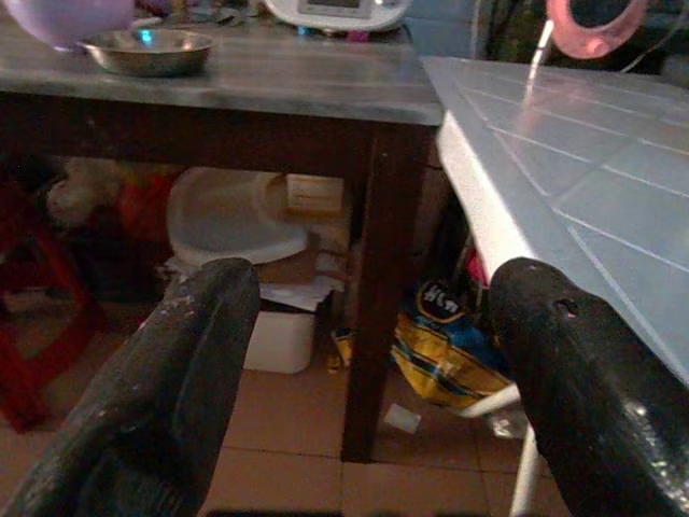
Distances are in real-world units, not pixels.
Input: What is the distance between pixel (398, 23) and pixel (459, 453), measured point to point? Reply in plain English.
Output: As the crow flies, pixel (398, 23) to pixel (459, 453) is 0.835 metres.
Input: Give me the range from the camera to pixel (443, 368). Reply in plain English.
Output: Seen from the camera, pixel (443, 368) lies at a depth of 0.829 metres.
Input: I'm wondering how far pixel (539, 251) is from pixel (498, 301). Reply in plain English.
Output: The distance separating pixel (498, 301) and pixel (539, 251) is roughly 0.146 metres.
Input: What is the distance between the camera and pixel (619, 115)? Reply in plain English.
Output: The camera sees pixel (619, 115) at a depth of 0.477 metres.
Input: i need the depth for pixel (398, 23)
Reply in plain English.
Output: The camera sees pixel (398, 23) at a depth of 0.735 metres.
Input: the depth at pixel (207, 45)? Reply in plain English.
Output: Relative to the camera, pixel (207, 45) sits at a depth of 0.464 metres.
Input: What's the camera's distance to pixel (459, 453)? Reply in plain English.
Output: Pixel (459, 453) is at a depth of 0.906 metres.
